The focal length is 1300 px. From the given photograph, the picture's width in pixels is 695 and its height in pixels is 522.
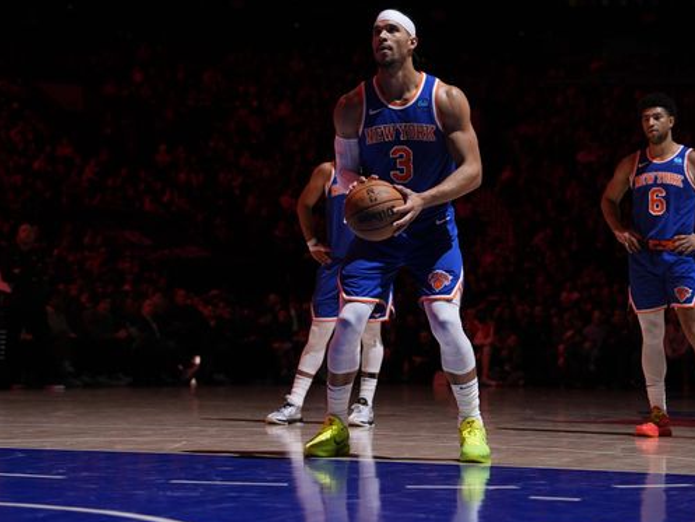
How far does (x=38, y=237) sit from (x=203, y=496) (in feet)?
54.4

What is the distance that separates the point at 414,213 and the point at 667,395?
483 inches

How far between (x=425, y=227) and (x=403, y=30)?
1.06 meters

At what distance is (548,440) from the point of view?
8550 millimetres

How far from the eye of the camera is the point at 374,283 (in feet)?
22.3

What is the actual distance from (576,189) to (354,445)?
58.4 ft

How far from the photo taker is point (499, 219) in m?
24.9

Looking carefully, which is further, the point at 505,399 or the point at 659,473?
the point at 505,399

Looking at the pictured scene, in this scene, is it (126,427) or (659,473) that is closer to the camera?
(659,473)

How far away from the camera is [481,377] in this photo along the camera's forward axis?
2078 centimetres

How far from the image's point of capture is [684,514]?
469 centimetres

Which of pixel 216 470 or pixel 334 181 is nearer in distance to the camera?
pixel 216 470

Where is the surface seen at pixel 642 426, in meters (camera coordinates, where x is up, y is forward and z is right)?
(-1.14, 8.99, 2.04)

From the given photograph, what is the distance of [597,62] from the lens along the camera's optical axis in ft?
99.3

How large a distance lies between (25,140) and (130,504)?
1954 centimetres

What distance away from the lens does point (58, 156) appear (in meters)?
23.7

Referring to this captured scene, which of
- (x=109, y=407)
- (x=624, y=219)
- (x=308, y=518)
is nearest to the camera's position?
(x=308, y=518)

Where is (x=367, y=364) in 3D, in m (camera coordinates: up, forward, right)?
(-0.80, 10.06, 0.15)

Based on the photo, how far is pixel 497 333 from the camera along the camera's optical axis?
2120 cm

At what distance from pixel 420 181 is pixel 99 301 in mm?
11580

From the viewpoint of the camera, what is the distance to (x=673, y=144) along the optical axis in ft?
31.4

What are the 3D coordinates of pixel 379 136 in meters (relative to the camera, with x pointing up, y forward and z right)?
(0.67, 6.95, 0.17)

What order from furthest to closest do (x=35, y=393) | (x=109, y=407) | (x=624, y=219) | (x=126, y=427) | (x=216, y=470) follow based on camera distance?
(x=624, y=219), (x=35, y=393), (x=109, y=407), (x=126, y=427), (x=216, y=470)
